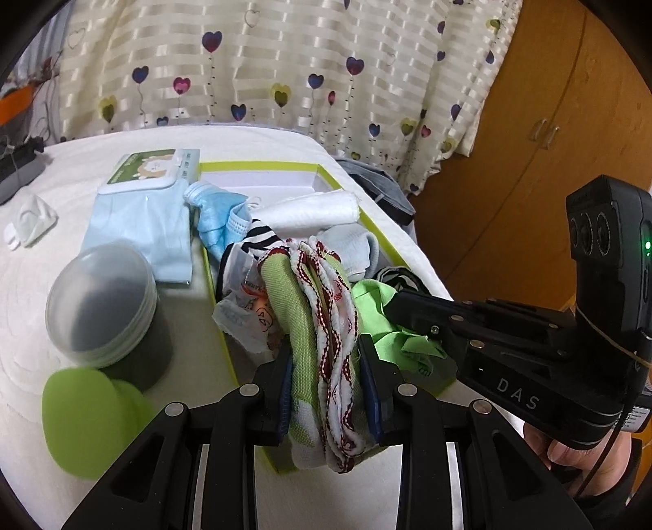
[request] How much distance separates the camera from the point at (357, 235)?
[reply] 176 millimetres
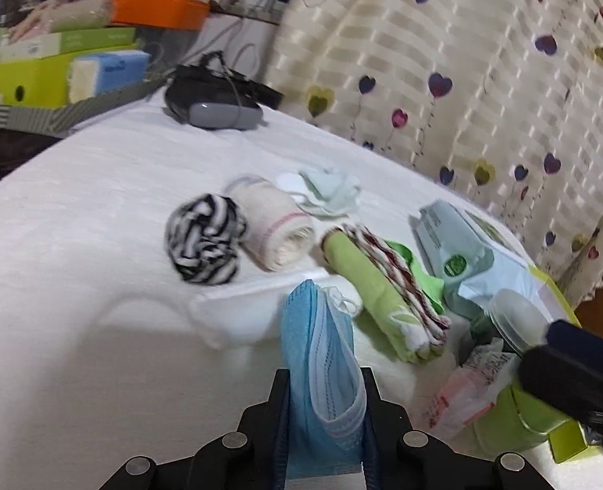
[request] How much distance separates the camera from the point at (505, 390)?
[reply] 154 millimetres
